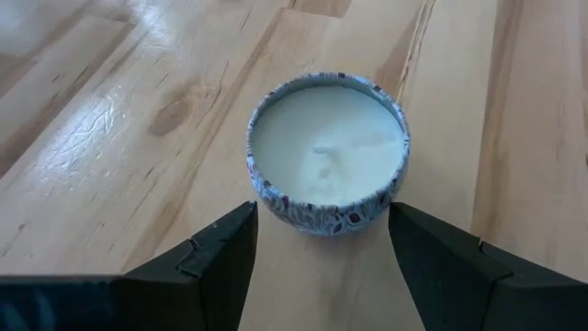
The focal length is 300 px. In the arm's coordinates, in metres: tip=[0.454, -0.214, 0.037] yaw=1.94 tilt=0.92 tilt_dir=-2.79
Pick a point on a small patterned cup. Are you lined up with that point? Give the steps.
Small patterned cup: pixel (322, 220)
Spot straight below the gripper: (323, 220)
Gap right in the picture ~ -0.001 m
Gap up in the picture ~ -0.004 m
Picture right, in the arm's axes = (cos(yaw), sin(yaw)) = (cos(1.94), sin(1.94)) = (-0.361, 0.933)
Picture up, in the arm's axes = (-sin(yaw), cos(yaw)) = (-0.933, -0.361)
Move = gap right * picture right + gap up * picture up = -0.001 * (-0.361, 0.933) + (-0.004) * (-0.933, -0.361) = (0.004, 0.001) m
Goal = tip + move = (0.454, -0.214) + (0.004, 0.001) = (0.458, -0.213) m
Distance to move = sqrt(0.004**2 + 0.001**2) = 0.004 m
Lined up (within 0.02 m)? 0.004 < 0.02, so yes
